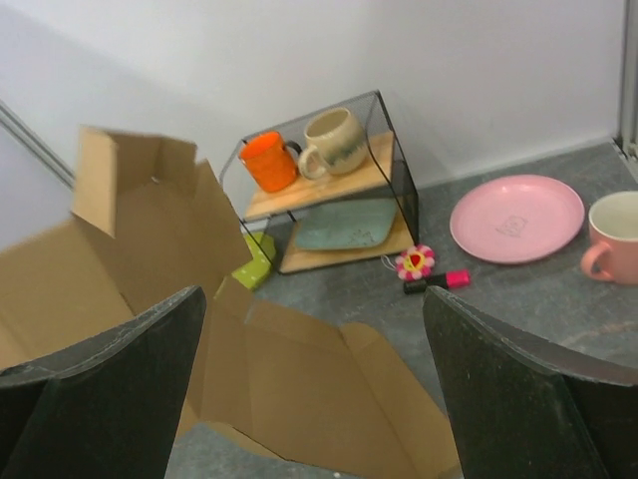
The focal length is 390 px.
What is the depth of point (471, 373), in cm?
10.4
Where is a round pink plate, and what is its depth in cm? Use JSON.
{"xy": [519, 219], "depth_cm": 65.2}
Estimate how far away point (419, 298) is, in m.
0.640
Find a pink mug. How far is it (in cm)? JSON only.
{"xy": [612, 251], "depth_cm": 46.2}
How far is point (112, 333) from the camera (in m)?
0.097
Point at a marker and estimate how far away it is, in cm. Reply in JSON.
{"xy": [451, 279], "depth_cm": 61.8}
